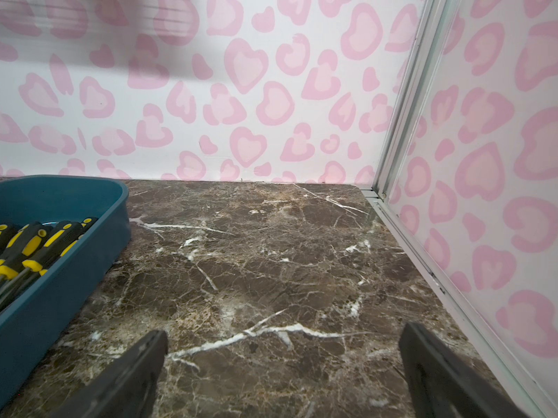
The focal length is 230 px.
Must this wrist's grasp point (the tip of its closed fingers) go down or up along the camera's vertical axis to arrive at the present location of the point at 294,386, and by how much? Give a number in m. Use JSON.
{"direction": "down", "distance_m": 0.082}

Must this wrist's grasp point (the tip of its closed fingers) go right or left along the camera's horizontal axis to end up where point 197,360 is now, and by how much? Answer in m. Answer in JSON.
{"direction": "left", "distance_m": 0.069}

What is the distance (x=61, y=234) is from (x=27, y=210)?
0.278ft

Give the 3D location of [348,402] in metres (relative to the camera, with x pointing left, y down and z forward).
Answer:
(-0.054, 0.141, 0.182)

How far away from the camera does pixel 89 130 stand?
435 millimetres

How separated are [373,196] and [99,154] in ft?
1.84

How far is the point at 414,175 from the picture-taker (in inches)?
18.16

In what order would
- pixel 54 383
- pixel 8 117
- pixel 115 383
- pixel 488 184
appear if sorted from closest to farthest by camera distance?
pixel 115 383
pixel 54 383
pixel 488 184
pixel 8 117

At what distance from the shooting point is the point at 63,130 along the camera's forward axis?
1.408 ft

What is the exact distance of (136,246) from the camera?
30.5 centimetres

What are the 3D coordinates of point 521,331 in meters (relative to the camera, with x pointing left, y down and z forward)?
(-0.282, 0.133, 0.273)

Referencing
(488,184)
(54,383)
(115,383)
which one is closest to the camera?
(115,383)

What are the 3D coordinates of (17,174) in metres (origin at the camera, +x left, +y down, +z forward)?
(0.515, -0.064, 0.456)

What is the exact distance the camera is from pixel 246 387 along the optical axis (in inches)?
7.27

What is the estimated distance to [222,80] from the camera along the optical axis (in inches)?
16.63

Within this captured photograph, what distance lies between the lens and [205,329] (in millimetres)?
220

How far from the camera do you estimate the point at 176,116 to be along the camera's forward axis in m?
0.44

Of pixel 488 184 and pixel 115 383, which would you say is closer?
pixel 115 383

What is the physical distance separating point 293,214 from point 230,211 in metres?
0.10

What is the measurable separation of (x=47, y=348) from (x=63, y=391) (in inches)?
1.56

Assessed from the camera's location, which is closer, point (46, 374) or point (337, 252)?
point (46, 374)

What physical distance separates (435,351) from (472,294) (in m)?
0.35

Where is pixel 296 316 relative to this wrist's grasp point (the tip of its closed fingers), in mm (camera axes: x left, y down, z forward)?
(-18, 51, 143)

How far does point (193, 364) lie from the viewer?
195 mm

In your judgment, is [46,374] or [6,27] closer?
[46,374]

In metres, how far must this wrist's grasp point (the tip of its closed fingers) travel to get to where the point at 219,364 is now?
0.13

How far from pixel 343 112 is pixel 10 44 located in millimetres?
565
